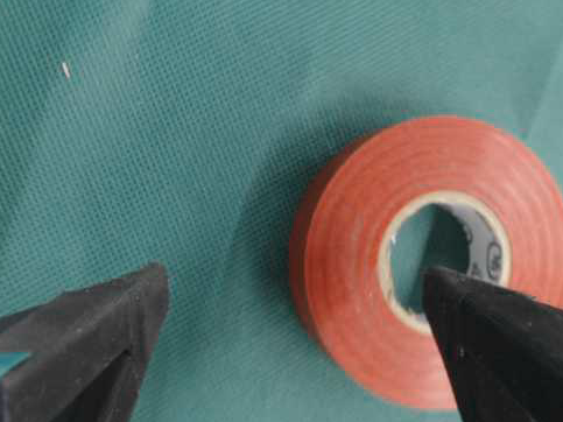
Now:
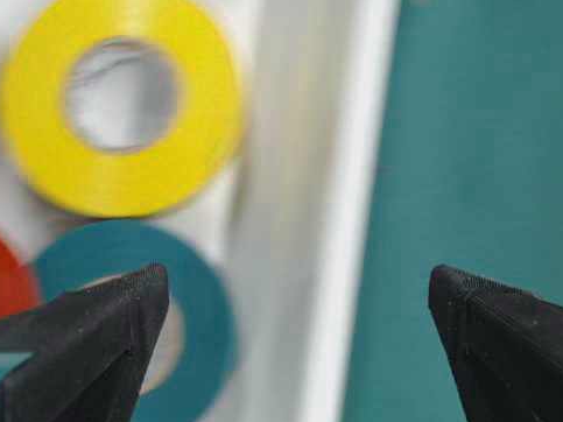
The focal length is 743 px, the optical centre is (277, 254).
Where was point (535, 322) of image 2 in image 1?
on the gripper
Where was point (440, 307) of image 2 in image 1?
on the gripper
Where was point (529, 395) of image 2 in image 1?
on the gripper
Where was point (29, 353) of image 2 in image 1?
on the gripper
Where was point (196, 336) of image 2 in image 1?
out of view
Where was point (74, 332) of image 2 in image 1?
on the gripper
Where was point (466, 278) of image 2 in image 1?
on the gripper
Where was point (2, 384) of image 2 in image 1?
on the gripper
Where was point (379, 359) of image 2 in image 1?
out of view
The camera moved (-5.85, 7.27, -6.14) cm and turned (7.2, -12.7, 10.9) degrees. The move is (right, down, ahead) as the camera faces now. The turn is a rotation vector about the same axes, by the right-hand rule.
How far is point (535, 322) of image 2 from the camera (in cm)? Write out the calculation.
Same point in image 1: it moves with the camera, so can't triangulate
Estimated depth ≈ 11.6 cm
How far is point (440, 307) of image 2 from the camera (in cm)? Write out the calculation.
Same point in image 1: it moves with the camera, so can't triangulate
Estimated depth ≈ 15.6 cm
